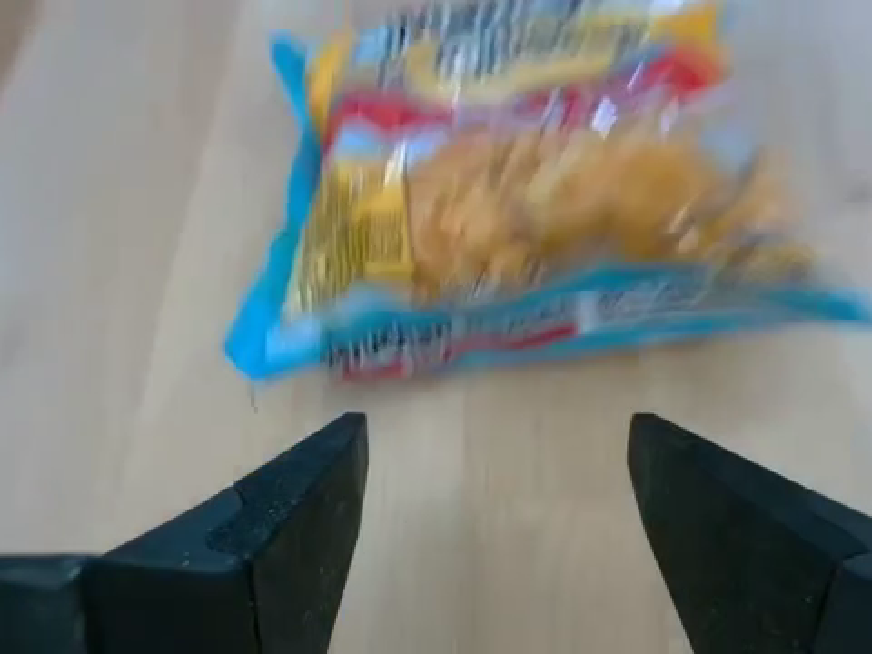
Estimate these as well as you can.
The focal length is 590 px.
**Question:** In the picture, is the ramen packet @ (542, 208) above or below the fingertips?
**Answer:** Above

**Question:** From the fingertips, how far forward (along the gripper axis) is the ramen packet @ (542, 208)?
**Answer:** 3.9 centimetres

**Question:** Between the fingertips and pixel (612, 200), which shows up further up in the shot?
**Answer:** Pixel (612, 200)

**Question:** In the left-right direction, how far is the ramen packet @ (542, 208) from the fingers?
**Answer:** Right 1.3 centimetres

